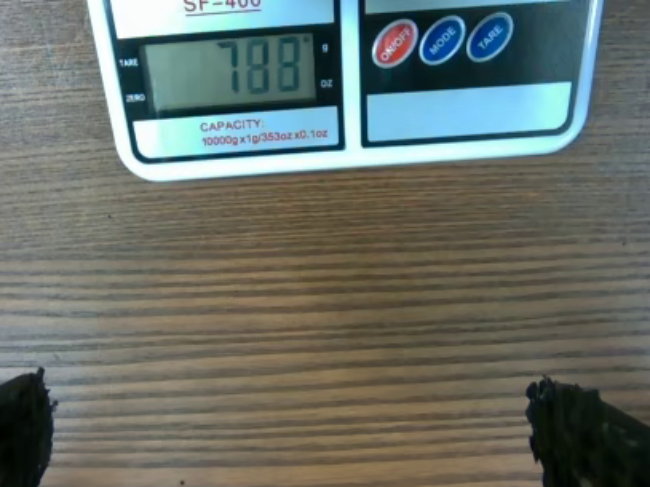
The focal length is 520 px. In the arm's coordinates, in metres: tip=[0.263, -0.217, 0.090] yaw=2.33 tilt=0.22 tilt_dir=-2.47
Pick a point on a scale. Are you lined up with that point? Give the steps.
Scale: at (310, 53)
Spot straight below the gripper: (296, 251)
Error right in the image ≈ 0.003 m
Error up in the image ≈ 0.069 m
Image right, in the arm's axes = (cos(yaw), sin(yaw)) = (cos(2.33), sin(2.33)) = (-0.688, 0.725)
Image up, in the arm's axes = (-sin(yaw), cos(yaw)) = (-0.725, -0.688)
Move = error right · image right + error up · image up = 0.003 · (-0.688, 0.725) + 0.069 · (-0.725, -0.688) = (-0.052, -0.045) m
Goal = tip + move = (0.263, -0.217) + (-0.052, -0.045) = (0.211, -0.262) m
Distance to move = √((-0.052)² + (-0.045)²) = 0.069 m
Lined up (within 0.02 m)? 0.069 ≥ 0.02, so no
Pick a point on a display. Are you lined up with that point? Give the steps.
Display: at (232, 72)
Spot straight below the gripper: (296, 251)
Error right in the image ≈ -0.020 m
Error up in the image ≈ 0.063 m
Image right, in the arm's axes = (cos(yaw), sin(yaw)) = (cos(2.33), sin(2.33)) = (-0.688, 0.725)
Image up, in the arm's axes = (-sin(yaw), cos(yaw)) = (-0.725, -0.688)
Move = error right · image right + error up · image up = -0.020 · (-0.688, 0.725) + 0.063 · (-0.725, -0.688) = (-0.032, -0.058) m
Goal = tip + move = (0.263, -0.217) + (-0.032, -0.058) = (0.231, -0.275) m
Distance to move = √((-0.032)² + (-0.058)²) = 0.066 m
Lined up (within 0.02 m)? 0.066 ≥ 0.02, so no
